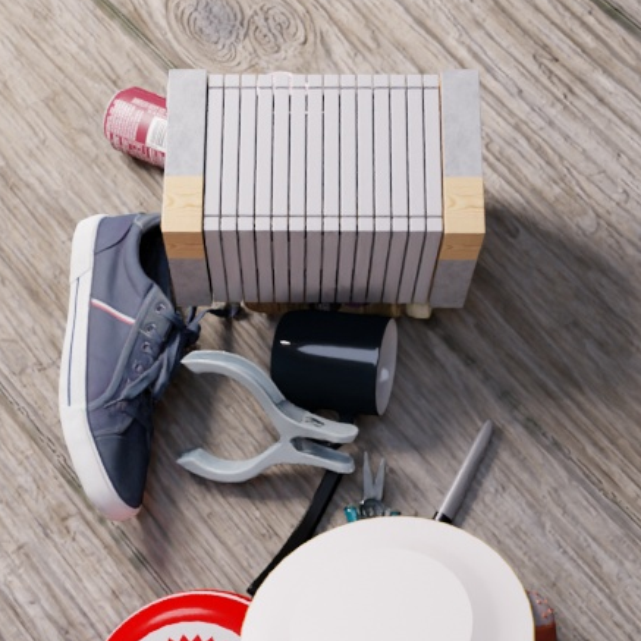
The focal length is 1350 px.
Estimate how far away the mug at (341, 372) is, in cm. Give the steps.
Opposite edges: (269, 368), (396, 368)
Actual span across the view ≈ 10.9 cm
Span in pixels = 396 - 269 = 127 px
Distance = focal length × actual span / span in pixels = 1350 × 10.9 / 127 = 115.9 cm
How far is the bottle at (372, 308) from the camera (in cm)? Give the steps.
Opposite edges: (245, 308), (433, 310)
Actual span across the view ≈ 16.7 cm
Span in pixels = √((433 - 245)² + (310 - 308)²) = 188 px
Distance = focal length × actual span / span in pixels = 1350 × 16.7 / 188 = 119.9 cm
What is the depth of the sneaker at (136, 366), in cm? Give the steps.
Opposite edges: (142, 212), (113, 520)
Actual span across the view ≈ 27.2 cm
Span in pixels = √((142 - 113)² + (520 - 212)²) = 309 px
Distance = focal length × actual span / span in pixels = 1350 × 27.2 / 309 = 118.8 cm
